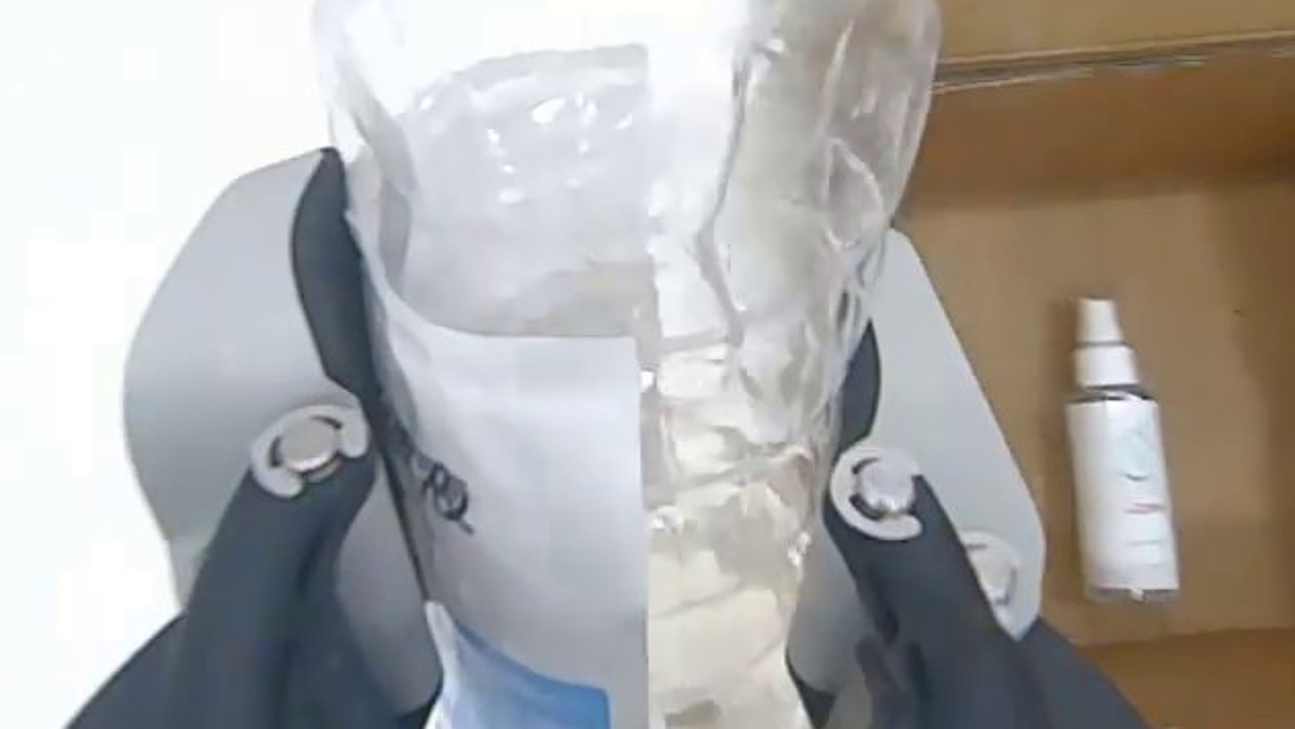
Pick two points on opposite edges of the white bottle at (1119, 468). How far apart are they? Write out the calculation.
True span: about 13.5 cm
Opposite edges: (1100, 299), (1135, 600)
Span in the image = sqrt((1135 - 1100)^2 + (600 - 299)^2) = 303 px
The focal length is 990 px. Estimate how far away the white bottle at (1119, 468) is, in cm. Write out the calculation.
Distance = focal length * true span / span in the image = 990 * 13.5 / 303 = 44.1 cm
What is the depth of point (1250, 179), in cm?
48.2
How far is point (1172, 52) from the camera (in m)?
0.352
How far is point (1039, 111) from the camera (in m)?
0.392
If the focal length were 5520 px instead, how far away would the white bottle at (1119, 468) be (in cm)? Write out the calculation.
Distance = focal length * true span / span in the image = 5520 * 13.5 / 303 = 245.9 cm
